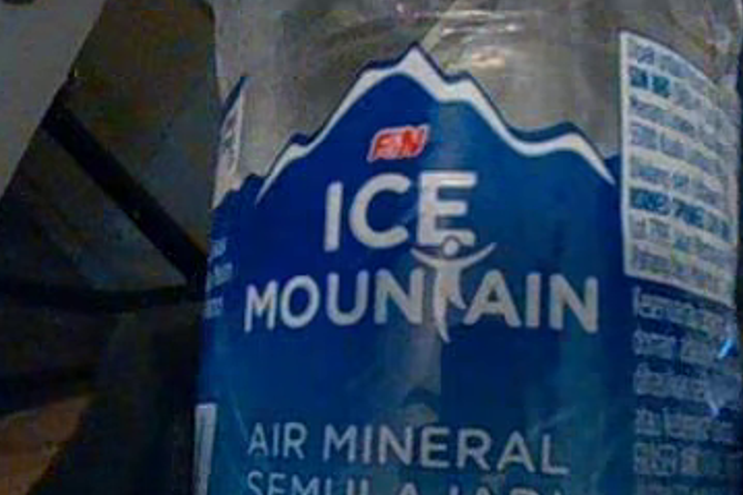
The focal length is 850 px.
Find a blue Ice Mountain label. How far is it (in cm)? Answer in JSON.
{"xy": [448, 400], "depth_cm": 6.3}
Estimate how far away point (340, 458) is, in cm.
6.5
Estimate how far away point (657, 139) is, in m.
0.07
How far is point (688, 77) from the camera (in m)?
0.08
